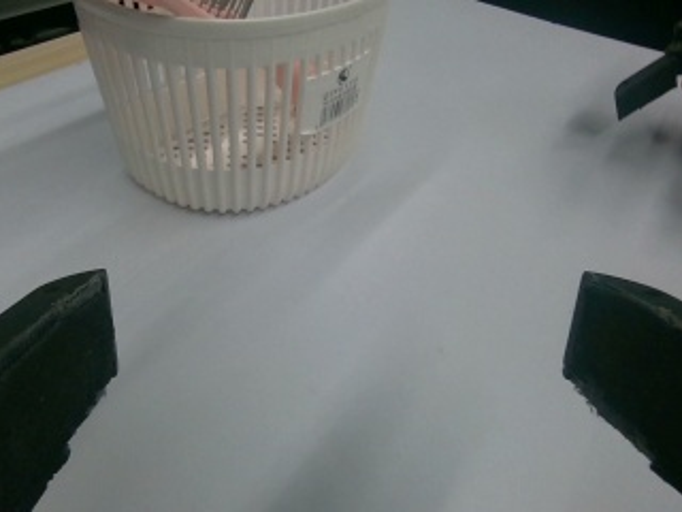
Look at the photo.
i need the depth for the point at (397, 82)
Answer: Roughly 37.9cm.
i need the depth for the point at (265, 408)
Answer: Roughly 17.7cm.
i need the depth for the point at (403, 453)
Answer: Roughly 17.4cm.
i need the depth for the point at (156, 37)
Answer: Roughly 17.0cm.
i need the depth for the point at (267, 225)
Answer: Roughly 24.6cm.
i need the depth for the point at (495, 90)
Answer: Roughly 38.8cm.
